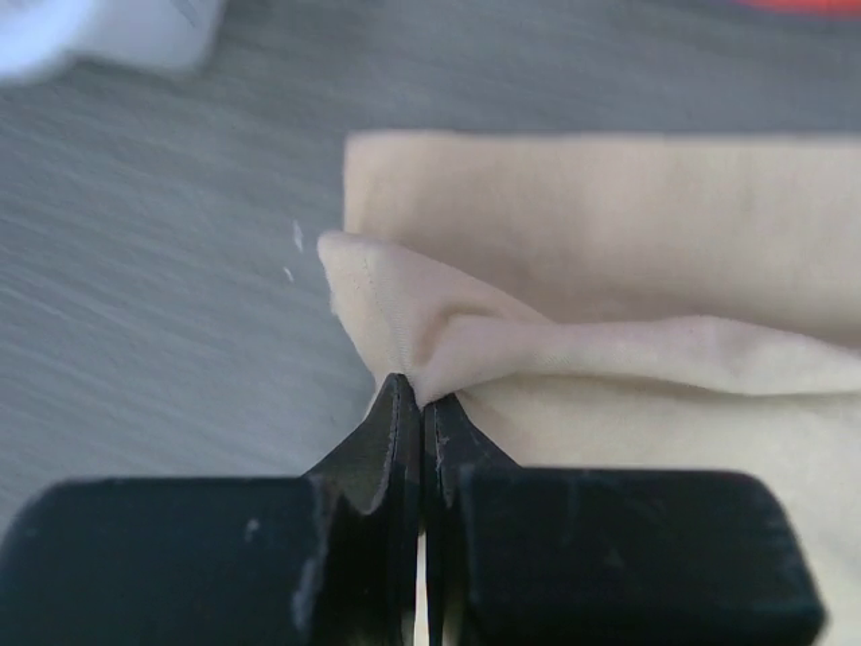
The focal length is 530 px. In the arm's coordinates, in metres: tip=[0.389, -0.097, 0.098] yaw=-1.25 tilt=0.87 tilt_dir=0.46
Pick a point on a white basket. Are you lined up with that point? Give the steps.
White basket: at (148, 34)
Spot straight below the gripper: (452, 363)
Gap right in the image ≈ -0.107 m
Gap up in the image ≈ 0.126 m
Image right, in the arm's axes = (cos(yaw), sin(yaw)) = (cos(-1.25), sin(-1.25)) = (0.315, -0.949)
Image up, in the arm's axes = (-sin(yaw), cos(yaw)) = (0.949, 0.315)
Move = gap right × image right + gap up × image up = -0.107 × (0.315, -0.949) + 0.126 × (0.949, 0.315) = (0.086, 0.141) m
New position = tip + move = (0.389, -0.097) + (0.086, 0.141) = (0.475, 0.044) m
Length of the move = √(0.086² + 0.141²) = 0.165 m
Lined up (within 0.02 m)? 0.165 ≥ 0.02, so no
